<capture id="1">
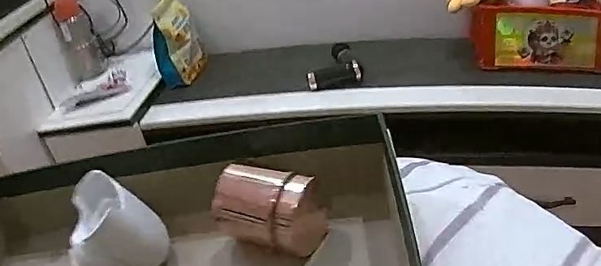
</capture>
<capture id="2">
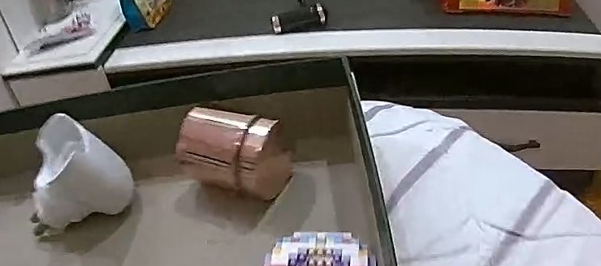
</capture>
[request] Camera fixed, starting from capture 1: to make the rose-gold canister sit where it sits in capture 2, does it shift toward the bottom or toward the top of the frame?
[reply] Toward the top.
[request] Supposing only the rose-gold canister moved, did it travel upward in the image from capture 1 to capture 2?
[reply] Yes.
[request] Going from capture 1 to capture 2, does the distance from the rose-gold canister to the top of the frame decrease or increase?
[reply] Decrease.
